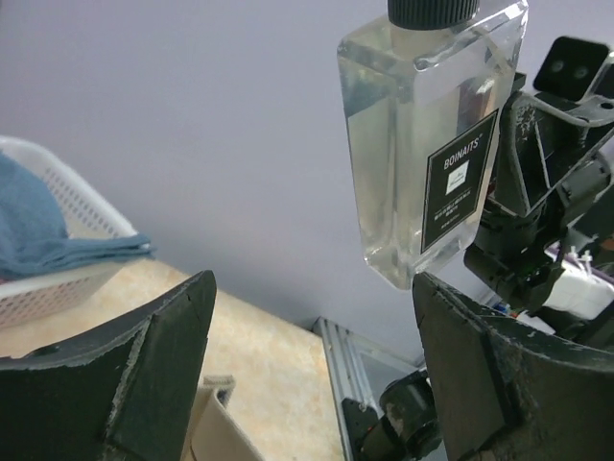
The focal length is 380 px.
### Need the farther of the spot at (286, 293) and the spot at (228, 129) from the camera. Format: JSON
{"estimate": "spot at (286, 293)"}

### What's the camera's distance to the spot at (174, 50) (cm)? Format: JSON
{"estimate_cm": 57.4}

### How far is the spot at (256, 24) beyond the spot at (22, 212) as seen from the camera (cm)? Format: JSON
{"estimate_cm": 17.5}

